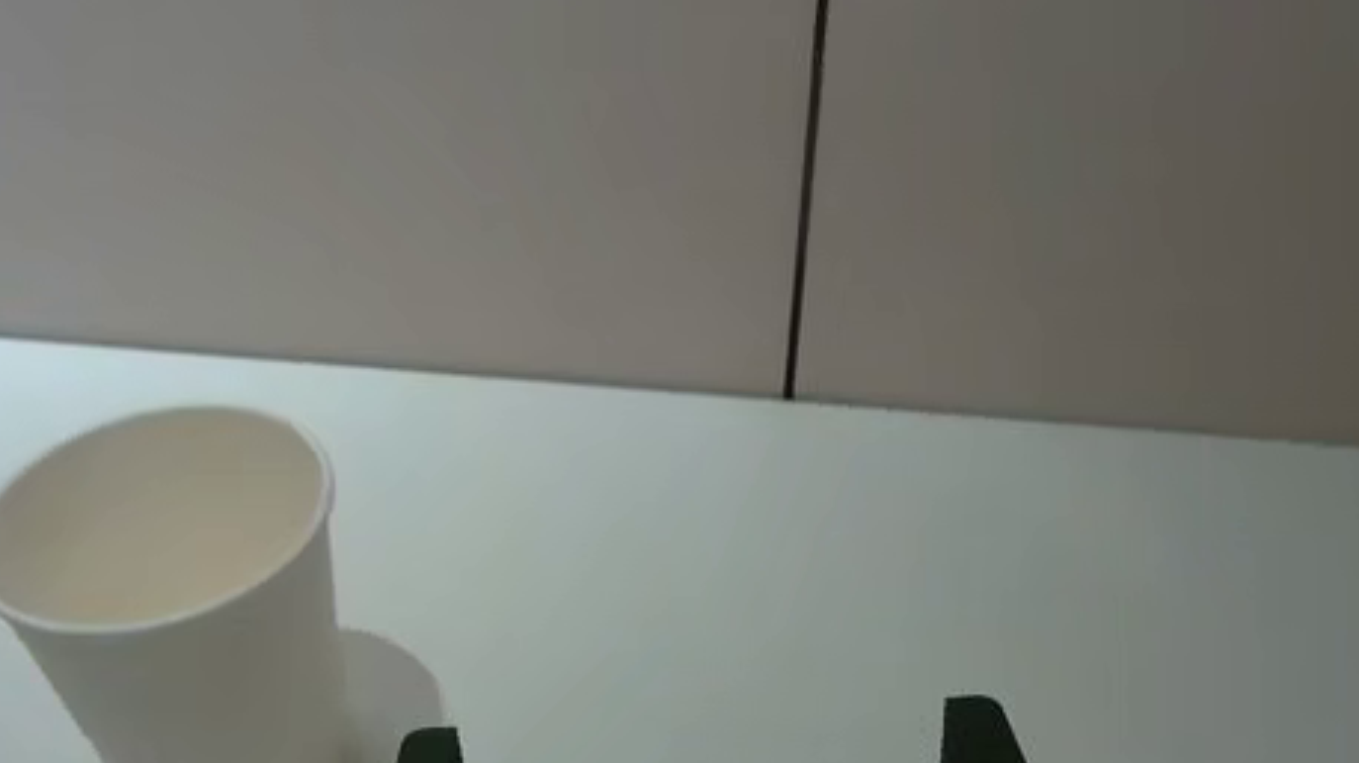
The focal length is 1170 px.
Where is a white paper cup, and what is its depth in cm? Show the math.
Position in the image: (158, 559)
Edge pixels: (72, 717), (326, 531)
Apparent size = √((326 − 72)² + (717 − 531)²) = 315 px
True size ≈ 8.6 cm
Depth = focal length × true size / apparent size = 1170 × 8.6 / 315 = 31.9 cm
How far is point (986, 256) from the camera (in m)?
0.464
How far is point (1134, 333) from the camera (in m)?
0.475
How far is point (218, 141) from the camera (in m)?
0.479
